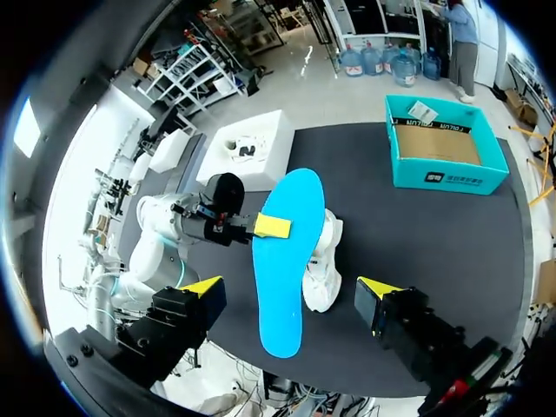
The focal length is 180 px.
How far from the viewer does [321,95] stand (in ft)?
6.46

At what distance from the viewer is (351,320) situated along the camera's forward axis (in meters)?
0.43

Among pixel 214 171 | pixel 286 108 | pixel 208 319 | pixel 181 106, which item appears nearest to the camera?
pixel 208 319

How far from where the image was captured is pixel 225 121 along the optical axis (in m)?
2.69

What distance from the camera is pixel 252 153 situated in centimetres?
76.9

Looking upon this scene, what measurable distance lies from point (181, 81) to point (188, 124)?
1.16m

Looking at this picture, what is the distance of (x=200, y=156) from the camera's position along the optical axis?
122.4 cm

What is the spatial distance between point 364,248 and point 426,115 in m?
0.55

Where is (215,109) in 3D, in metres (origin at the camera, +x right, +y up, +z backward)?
(-1.560, 2.170, -3.099)

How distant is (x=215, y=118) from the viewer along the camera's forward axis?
9.549 feet

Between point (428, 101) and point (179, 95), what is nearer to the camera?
point (428, 101)

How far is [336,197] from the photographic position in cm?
58.7

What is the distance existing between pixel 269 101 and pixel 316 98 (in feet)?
2.58

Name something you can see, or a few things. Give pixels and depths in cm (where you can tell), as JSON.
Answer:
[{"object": "teal shoebox", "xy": [446, 161]}, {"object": "table", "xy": [391, 234], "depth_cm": 47.5}]

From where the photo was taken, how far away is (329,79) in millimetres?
2043

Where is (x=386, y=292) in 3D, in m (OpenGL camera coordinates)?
(0.049, -0.040, -0.078)

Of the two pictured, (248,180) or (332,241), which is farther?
(248,180)

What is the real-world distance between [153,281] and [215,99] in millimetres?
3948
